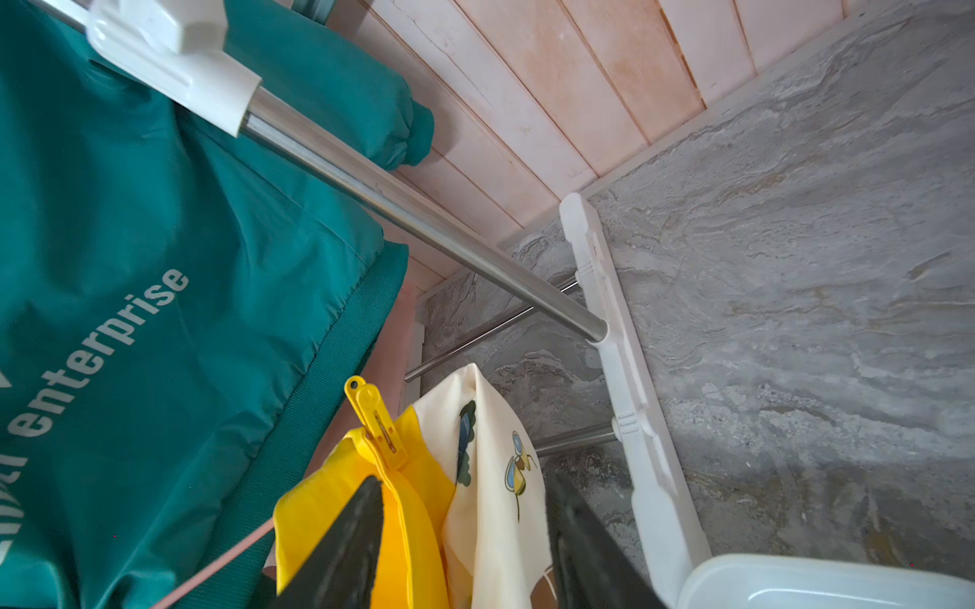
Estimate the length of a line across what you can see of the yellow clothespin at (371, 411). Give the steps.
Real size ≈ 5.3 cm
Opposite edges: (353, 376), (400, 466)
Apparent size = √((400 - 353)² + (466 - 376)²) = 102 px
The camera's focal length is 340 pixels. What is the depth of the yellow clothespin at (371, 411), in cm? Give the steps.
Depth = focal length × real size / apparent size = 340 × 5.3 / 102 = 17.7 cm
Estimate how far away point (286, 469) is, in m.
0.265
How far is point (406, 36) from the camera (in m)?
0.366
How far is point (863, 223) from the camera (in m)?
0.254
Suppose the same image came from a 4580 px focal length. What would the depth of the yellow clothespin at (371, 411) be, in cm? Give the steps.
Depth = focal length × real size / apparent size = 4580 × 5.3 / 102 = 238.0 cm
